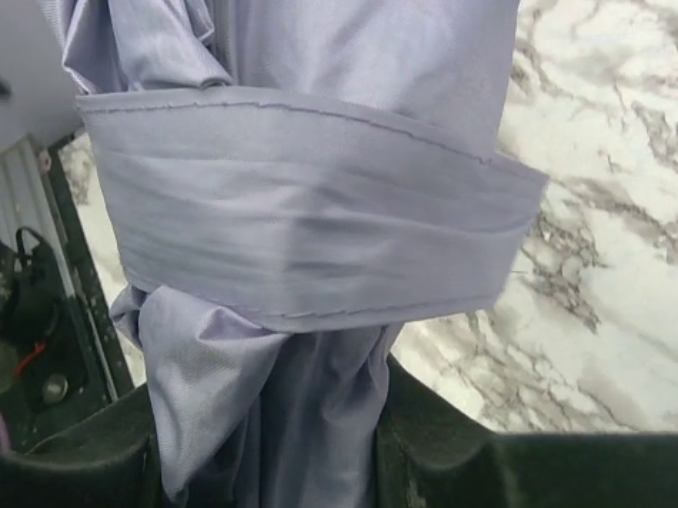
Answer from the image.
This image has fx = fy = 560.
How far back from the lens is the spot at pixel [511, 284] in cm? No need to be exact.
=> 48 centimeters
Is it the spot at pixel [227, 420] or the spot at pixel [102, 374] that's closer to the camera?
=> the spot at pixel [227, 420]
Along the viewing direction, how far away is the spot at pixel [381, 149] in cm? No need to be exact.
=> 7 centimeters
Depth to the spot at pixel [424, 438], please. Measure in cm. No need to be exact.
=> 7 centimeters
Please report the distance between the lens and the spot at pixel [211, 20]. Measure in cm. No need to be exact.
=> 8 centimeters
How far off is the spot at pixel [301, 76] from whoever took this picture in cm? No need to be exact.
=> 8 centimeters
Estimate how far the spot at pixel [381, 149] lies from the spot at pixel [227, 420] in the physical scene. Measure in cm. No need to be exact.
=> 4 centimeters
How distant is the spot at pixel [301, 76] from the spot at pixel [424, 438] in cm? No need to be exact.
=> 5 centimeters
